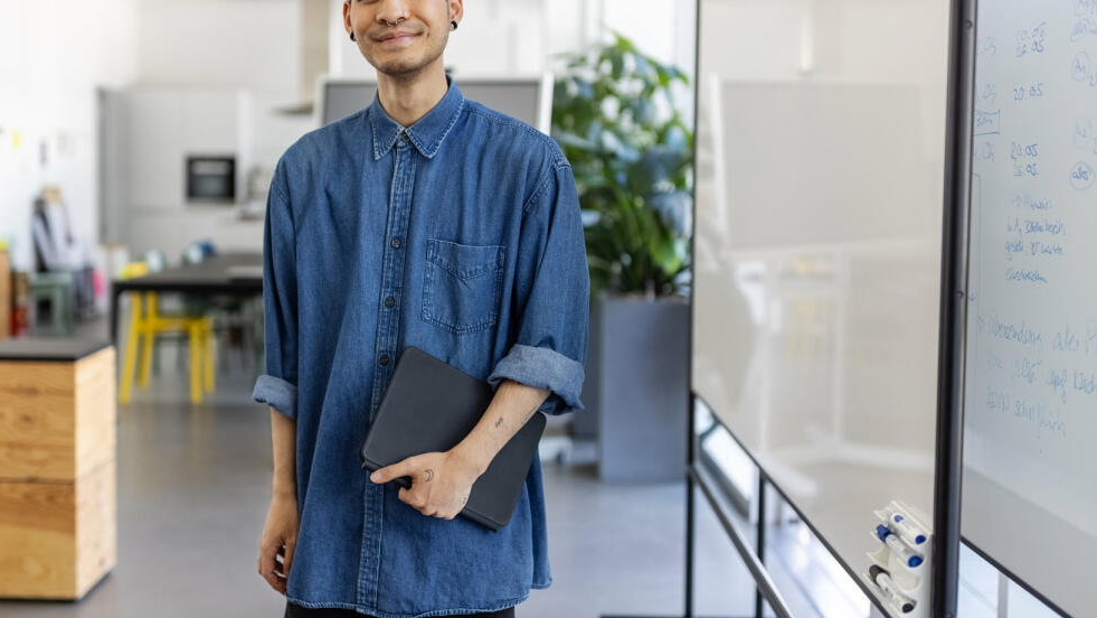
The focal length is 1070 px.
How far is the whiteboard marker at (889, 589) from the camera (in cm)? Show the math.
Edges: (869, 567), (911, 612)
True size across the view: about 7.5 cm
Size in pixels = sqrt((911 - 869)^2 + (612 - 567)^2) = 62 px
Distance = focal length * true size / size in pixels = 1070 * 7.5 / 62 = 129.4 cm
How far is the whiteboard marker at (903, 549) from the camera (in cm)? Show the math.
Edges: (876, 529), (922, 565)
True size across the view: about 7.1 cm
Size in pixels = sqrt((922 - 876)^2 + (565 - 529)^2) = 58 px
Distance = focal length * true size / size in pixels = 1070 * 7.1 / 58 = 131.0 cm
